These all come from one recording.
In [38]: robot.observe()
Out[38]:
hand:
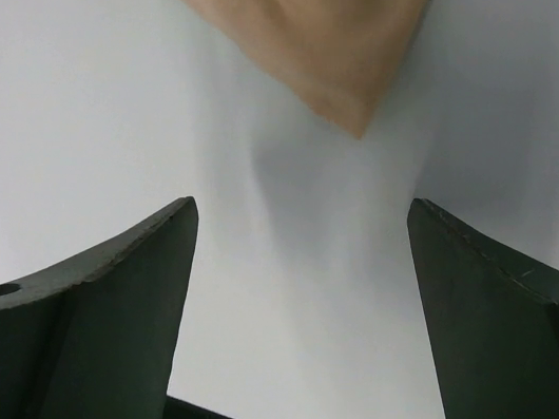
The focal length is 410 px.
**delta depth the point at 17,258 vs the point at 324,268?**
about 130mm

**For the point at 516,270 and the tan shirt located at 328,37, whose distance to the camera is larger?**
the tan shirt located at 328,37

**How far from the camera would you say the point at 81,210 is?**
about 254mm

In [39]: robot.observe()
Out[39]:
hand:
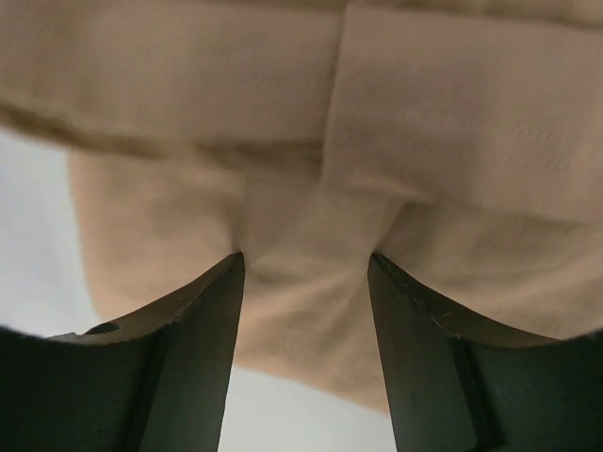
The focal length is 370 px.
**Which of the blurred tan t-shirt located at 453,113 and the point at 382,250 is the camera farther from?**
the point at 382,250

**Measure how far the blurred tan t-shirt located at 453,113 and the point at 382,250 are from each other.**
about 57mm

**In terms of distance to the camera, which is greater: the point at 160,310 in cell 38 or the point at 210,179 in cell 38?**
the point at 210,179 in cell 38

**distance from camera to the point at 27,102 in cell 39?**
about 142mm

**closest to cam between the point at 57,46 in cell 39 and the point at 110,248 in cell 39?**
the point at 57,46 in cell 39

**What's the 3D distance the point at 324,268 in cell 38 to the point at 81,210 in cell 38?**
about 160mm

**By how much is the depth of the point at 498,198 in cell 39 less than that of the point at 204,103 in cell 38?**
61mm

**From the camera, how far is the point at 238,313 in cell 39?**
about 153mm

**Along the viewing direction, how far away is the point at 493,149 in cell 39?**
about 120mm

